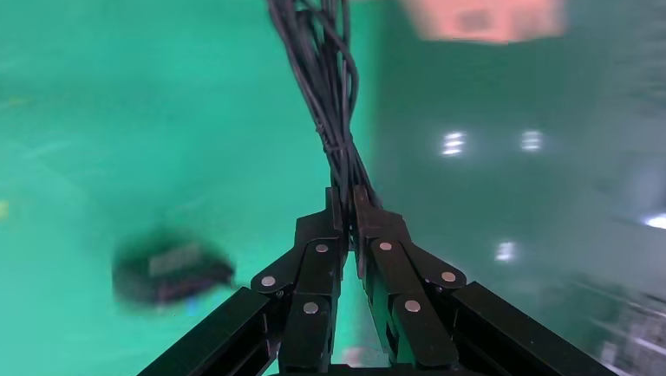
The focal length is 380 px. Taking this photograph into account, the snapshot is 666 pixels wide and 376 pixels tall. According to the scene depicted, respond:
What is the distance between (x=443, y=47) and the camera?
0.431 meters

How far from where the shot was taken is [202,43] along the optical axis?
29.7 cm

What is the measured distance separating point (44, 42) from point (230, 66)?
126 millimetres

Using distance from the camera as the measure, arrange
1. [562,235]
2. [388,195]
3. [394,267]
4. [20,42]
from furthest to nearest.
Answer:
1. [562,235]
2. [388,195]
3. [20,42]
4. [394,267]

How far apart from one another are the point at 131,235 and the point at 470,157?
41.0 cm

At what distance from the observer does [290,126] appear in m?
0.360

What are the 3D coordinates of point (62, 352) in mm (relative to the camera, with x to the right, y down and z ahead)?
(-203, 124, 274)

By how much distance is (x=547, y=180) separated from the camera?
2.010ft

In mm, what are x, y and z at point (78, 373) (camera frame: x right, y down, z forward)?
(-197, 144, 283)

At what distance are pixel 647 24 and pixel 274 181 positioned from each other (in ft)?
2.283

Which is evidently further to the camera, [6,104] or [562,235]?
[562,235]

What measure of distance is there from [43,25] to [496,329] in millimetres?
300

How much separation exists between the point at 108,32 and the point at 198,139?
0.096 metres

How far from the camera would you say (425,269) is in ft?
0.339

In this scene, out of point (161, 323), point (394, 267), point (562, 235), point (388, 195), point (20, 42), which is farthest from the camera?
point (562, 235)

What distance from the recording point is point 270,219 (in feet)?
1.189

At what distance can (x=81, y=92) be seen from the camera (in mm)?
255

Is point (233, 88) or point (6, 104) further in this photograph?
point (233, 88)

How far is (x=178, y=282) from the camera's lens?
1.041 ft

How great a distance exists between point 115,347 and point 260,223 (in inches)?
6.13

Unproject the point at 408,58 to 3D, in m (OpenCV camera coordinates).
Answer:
(0.081, -0.140, 0.414)

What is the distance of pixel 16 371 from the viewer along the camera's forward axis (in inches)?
10.16

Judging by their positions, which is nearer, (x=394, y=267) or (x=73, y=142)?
(x=394, y=267)
